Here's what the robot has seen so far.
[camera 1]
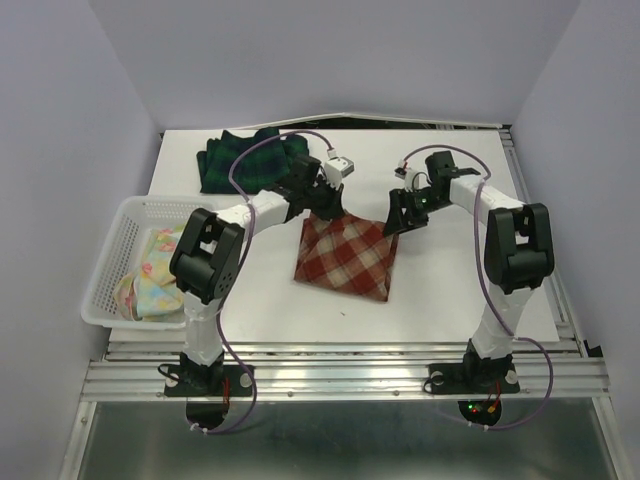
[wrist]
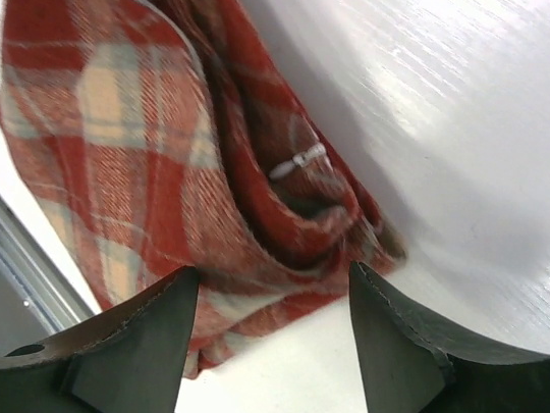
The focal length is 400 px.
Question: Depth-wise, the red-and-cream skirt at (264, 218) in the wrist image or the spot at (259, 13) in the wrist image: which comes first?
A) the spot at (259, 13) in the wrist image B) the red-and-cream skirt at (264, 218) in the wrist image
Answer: B

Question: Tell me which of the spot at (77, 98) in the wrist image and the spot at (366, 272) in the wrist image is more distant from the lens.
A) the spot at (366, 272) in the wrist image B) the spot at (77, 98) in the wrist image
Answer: B

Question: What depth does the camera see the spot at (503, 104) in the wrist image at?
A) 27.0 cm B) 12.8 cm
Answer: B

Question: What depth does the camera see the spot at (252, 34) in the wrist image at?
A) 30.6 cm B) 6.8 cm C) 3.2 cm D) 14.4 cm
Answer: D

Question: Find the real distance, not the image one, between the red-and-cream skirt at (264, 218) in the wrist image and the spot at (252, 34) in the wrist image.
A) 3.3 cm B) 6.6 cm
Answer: B

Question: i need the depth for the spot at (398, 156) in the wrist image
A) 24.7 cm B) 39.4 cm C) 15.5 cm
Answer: C

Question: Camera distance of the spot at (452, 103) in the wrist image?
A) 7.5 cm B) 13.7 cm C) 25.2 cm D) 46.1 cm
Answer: B

